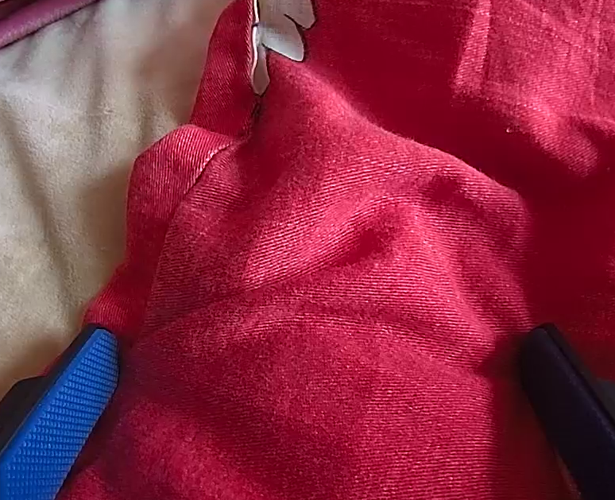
The distance between the lens and point (x=152, y=111) is 0.147 metres.
Along the camera's viewing axis, the red woven pants near (x=397, y=249) is 0.099 metres out.
Point (x=68, y=470) sits 0.082 metres from the camera.
